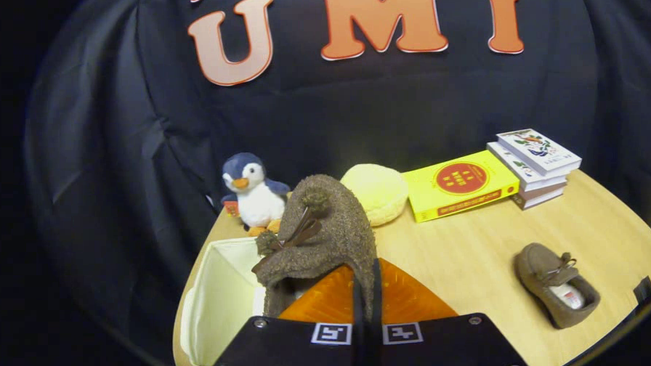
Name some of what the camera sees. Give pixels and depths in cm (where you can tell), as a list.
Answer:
- penguin toy [253, 194]: 54.3 cm
- storage box [220, 298]: 30.1 cm
- yellow book [460, 184]: 49.5 cm
- yellow cushion [377, 191]: 47.4 cm
- brown furry shoe [322, 241]

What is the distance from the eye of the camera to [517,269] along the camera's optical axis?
30.7 centimetres

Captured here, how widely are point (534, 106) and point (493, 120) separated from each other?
0.214 meters

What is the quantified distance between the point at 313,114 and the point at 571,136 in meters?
1.079

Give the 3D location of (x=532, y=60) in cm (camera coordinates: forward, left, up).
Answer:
(47.1, -68.6, 47.4)

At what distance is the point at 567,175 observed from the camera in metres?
0.441

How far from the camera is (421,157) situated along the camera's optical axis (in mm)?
736

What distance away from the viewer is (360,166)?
21.54 inches

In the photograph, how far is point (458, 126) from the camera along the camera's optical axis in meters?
0.658

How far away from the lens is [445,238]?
439 mm

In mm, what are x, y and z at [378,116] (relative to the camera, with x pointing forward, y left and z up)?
(672, -156, 227)

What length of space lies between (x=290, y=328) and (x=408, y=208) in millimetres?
523

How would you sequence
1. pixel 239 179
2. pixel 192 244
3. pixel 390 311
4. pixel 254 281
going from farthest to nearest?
pixel 192 244 > pixel 239 179 > pixel 254 281 > pixel 390 311

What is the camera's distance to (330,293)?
10.5 centimetres

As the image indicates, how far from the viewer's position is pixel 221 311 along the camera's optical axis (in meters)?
0.285

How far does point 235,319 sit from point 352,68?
0.714 meters

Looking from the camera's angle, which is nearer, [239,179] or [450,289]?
[450,289]
